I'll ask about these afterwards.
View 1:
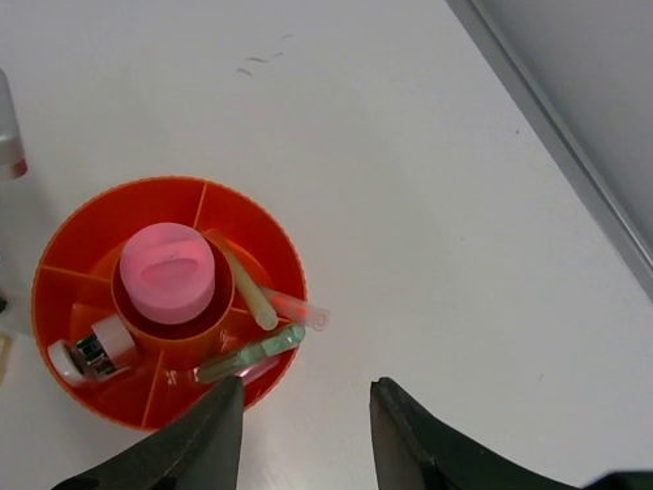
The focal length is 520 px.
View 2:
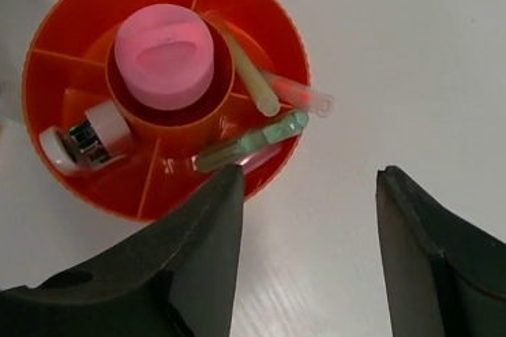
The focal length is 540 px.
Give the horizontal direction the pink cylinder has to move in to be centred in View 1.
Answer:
right
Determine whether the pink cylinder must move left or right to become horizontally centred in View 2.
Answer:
right
